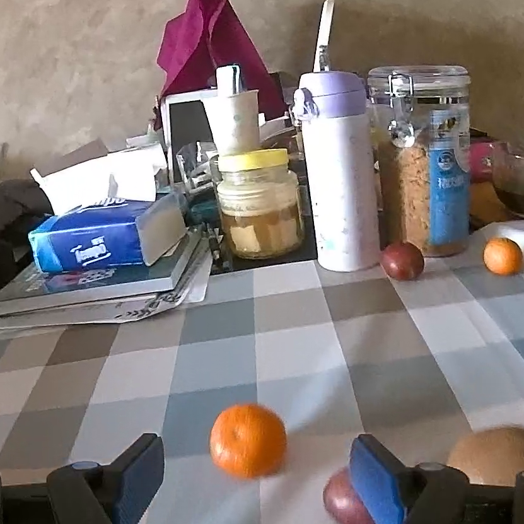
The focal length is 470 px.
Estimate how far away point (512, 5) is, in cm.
115.2
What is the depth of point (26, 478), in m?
0.274
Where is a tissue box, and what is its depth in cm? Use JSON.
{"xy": [101, 238], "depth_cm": 48.3}
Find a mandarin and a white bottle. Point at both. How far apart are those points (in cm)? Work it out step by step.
Mandarin: pixel (248, 439), depth ≈ 24.0 cm
White bottle: pixel (338, 169), depth ≈ 40.1 cm
Difference in the image plane ≈ 21.6 cm
Depth difference = 40.1 − 24.0 = 16.1 cm
Total distance = √(difference in the image plane² + depth difference²) = √(21.6² + 16.1²) = 26.9 cm
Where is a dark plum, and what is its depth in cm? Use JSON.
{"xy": [344, 502], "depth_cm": 20.3}
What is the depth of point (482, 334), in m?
0.330
